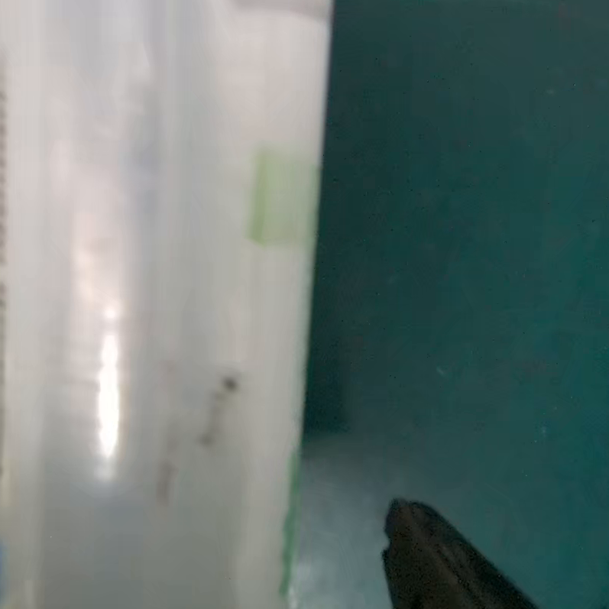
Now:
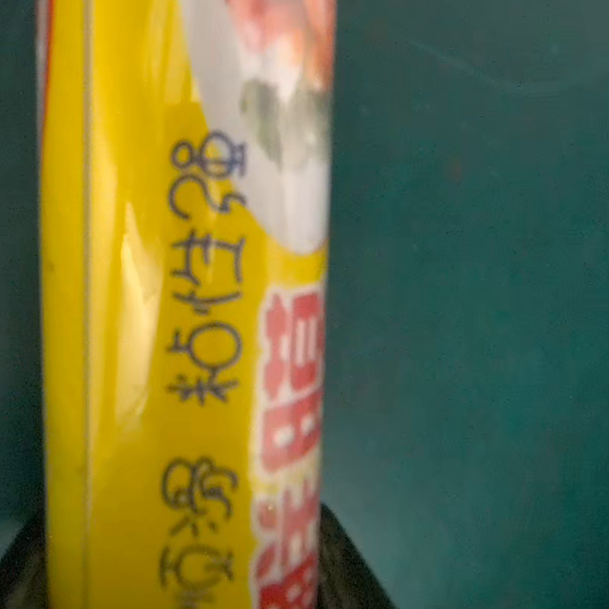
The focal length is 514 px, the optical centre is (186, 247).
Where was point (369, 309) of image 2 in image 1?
[546, 293]
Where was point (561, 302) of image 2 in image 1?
out of view
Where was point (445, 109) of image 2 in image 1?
out of view
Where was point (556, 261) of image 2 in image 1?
out of view
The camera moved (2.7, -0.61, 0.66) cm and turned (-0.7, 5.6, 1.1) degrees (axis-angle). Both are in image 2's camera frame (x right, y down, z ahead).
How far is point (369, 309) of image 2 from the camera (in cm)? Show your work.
Match in image 1: (546, 293)
Lens distortion: small
Without the rotation = (546, 293) rotated by (0.7, -5.6, -1.1) degrees = (476, 278)
Disparity in x = 476 - 369 = 107 px
Pixels from centre = 476 - 186 = 290 px
Depth = (focal length * move right - pixels from centre * move ahead) / disparity = (514 * 2.7 - 290 * 0.66) / 107 = (1387.8 - 191.4) / 107 = 1196.4 / 107 = 11.2 cm
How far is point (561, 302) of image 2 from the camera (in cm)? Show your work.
Match in image 1: out of view, so can't triangulate
Estimated depth ~ 12.1 cm
